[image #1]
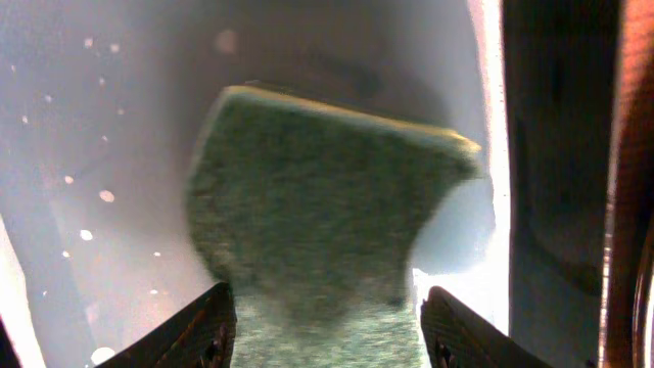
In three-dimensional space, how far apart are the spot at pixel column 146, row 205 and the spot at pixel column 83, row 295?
4.3 cm
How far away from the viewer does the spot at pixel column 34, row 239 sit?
11.2 cm
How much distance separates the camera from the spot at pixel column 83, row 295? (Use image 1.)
11.8 cm
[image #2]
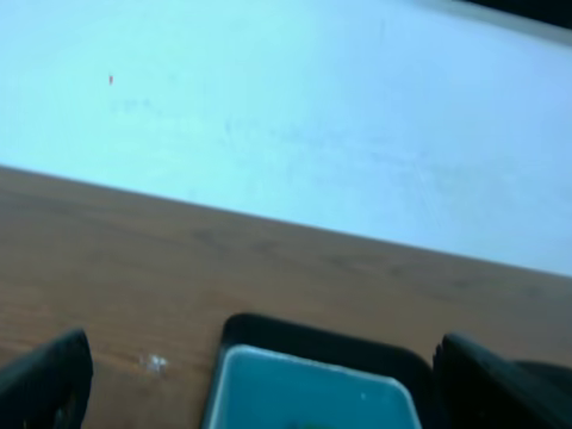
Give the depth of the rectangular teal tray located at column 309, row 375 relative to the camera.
33.9 cm
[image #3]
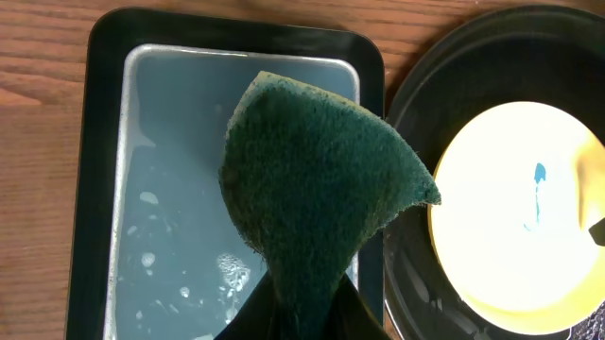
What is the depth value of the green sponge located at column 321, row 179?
7.5 cm
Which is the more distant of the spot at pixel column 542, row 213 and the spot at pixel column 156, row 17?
The spot at pixel column 542, row 213
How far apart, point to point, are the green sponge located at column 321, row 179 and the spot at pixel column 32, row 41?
25.3 cm
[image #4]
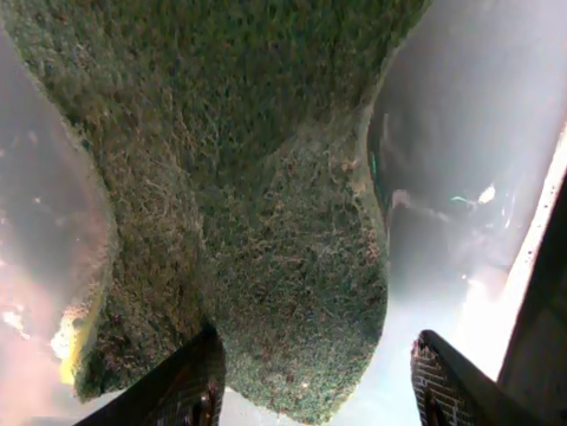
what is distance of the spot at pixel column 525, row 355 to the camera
10.5 cm
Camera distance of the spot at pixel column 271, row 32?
6.9 cm
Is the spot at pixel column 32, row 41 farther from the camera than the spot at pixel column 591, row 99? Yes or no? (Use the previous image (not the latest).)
No
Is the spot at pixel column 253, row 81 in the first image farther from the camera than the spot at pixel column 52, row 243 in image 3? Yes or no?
No
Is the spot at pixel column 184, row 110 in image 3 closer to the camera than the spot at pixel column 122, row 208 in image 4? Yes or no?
No
